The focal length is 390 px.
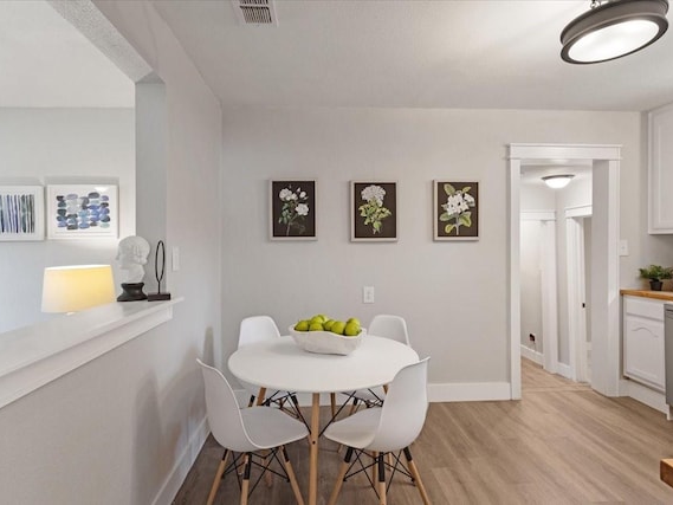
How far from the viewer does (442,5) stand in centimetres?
188

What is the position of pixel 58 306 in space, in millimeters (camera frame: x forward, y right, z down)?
(2401, -1717, 336)

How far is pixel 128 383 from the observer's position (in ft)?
5.25

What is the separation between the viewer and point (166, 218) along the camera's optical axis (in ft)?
6.45

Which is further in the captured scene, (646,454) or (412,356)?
(646,454)

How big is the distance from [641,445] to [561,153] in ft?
7.49

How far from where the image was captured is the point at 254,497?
2063mm

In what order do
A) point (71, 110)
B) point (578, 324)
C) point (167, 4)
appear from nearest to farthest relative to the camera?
1. point (167, 4)
2. point (71, 110)
3. point (578, 324)

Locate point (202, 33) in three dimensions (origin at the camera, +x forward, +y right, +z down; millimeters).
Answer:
(2116, -728, -1192)

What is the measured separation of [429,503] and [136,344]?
1.62 meters

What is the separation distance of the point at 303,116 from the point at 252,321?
5.69ft

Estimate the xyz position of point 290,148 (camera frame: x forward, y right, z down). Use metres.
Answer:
(3.26, -0.39, -0.87)

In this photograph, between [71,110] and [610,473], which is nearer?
[610,473]

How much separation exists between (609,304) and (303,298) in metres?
2.67

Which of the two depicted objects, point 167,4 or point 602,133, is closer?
point 167,4

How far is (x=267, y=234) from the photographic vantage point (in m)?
3.25

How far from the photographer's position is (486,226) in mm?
3359

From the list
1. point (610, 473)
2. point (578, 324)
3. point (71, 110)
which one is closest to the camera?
point (610, 473)

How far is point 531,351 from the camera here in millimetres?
5203

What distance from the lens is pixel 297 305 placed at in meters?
3.26

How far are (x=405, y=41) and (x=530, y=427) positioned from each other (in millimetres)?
2756

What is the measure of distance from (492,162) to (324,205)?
1.50m

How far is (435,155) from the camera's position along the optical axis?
10.9 ft
